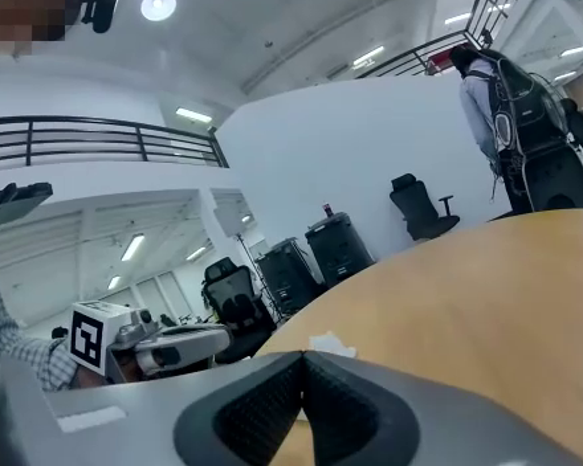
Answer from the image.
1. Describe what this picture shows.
A tilted, low view across a wooden tabletop in a large white room, with dark gripper fingertips at the bottom edge, black office chairs, dark cases, a railed upper level, and a person wearing a large backpack-like device.
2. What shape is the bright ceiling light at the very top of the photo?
It looks round.
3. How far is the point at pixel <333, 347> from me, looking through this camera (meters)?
0.27
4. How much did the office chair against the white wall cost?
The photo can't show what the chair cost, so I can't tell.
